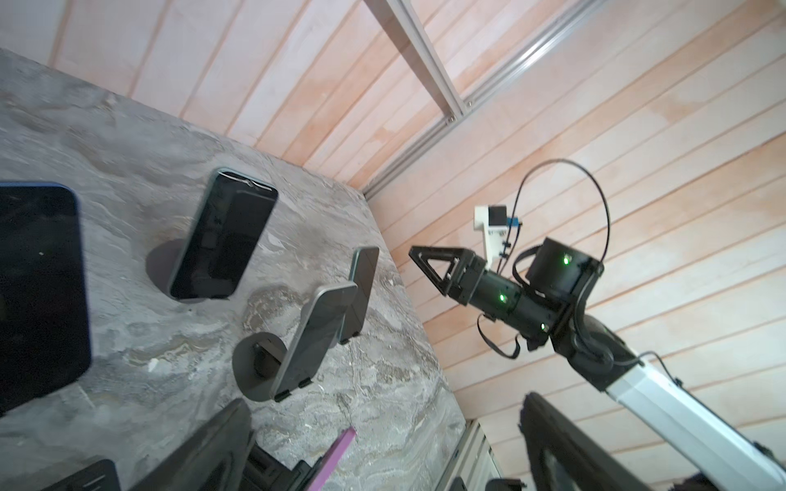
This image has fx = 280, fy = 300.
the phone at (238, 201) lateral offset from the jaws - left: 5.8 in
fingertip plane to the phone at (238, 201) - 8.1 in
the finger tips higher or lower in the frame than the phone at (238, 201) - lower
